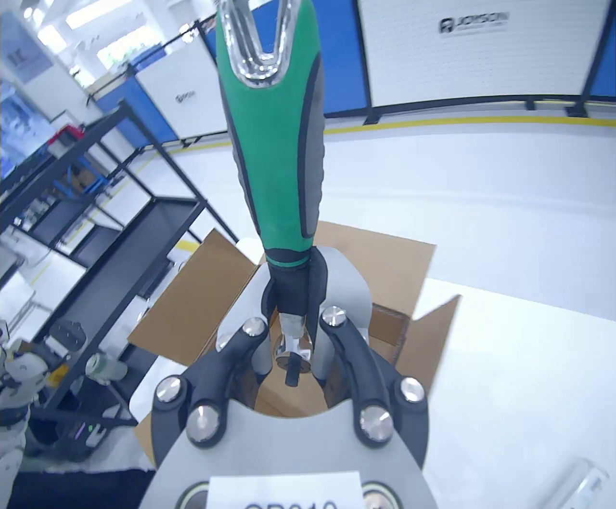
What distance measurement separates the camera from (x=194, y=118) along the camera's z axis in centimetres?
299.2

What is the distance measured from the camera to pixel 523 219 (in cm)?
115.7

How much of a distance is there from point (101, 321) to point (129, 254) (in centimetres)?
26.3

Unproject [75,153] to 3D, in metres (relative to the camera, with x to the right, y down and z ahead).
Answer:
(-0.540, -0.270, 0.550)

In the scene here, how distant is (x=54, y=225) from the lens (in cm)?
129.9

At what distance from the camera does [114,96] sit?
295.6cm

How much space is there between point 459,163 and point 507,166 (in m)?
0.275

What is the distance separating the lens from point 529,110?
1.545 metres

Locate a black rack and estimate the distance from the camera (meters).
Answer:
(138, 252), 0.815 meters

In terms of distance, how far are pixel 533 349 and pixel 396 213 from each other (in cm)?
119.7

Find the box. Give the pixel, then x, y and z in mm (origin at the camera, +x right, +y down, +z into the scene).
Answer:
[193, 299], at (-175, 66, 404)

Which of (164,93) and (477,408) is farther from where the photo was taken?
(164,93)

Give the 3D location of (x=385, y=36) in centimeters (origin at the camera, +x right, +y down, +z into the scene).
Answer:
(66.6, -168.1, 159.8)

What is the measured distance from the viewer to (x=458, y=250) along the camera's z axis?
3.914ft

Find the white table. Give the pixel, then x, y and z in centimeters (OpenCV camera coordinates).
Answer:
(520,348), at (38.8, 14.7, 38.5)

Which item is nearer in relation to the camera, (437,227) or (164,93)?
(437,227)

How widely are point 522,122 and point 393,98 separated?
982 mm

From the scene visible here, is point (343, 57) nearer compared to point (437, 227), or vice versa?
point (437, 227)

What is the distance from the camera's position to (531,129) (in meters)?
1.448

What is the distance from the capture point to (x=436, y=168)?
1.554 meters
